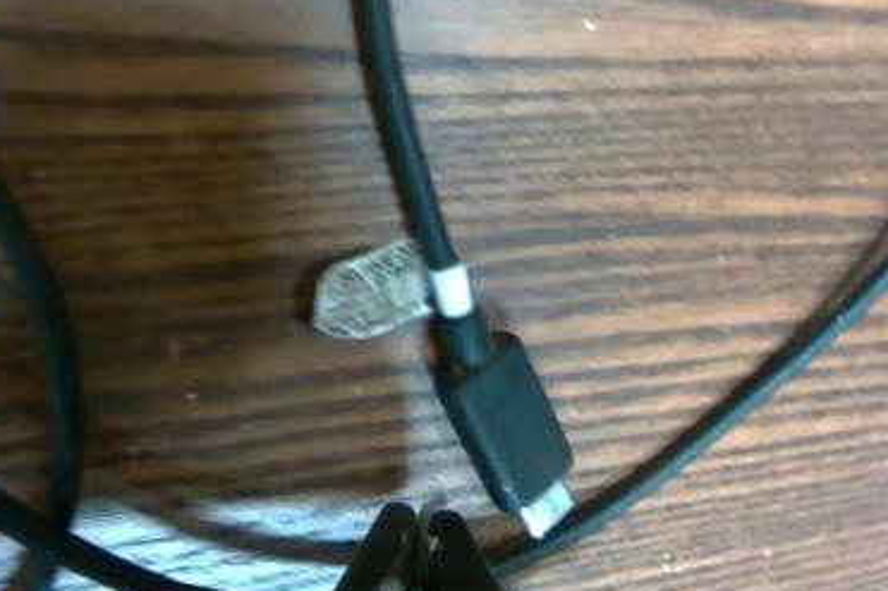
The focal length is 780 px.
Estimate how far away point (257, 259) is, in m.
0.091
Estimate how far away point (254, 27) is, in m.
0.083
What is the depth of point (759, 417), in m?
0.121
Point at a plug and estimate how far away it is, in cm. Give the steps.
Location: (494, 400)
Edges: (462, 442), (548, 399)
Apparent span = sqrt((548 - 462)^2 + (442 - 399)^2) = 96 px
Real span: about 1.2 cm
Depth = focal length * real span / apparent span = 780 * 1.2 / 96 = 9.8 cm
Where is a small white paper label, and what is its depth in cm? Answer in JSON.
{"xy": [372, 285], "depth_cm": 9.1}
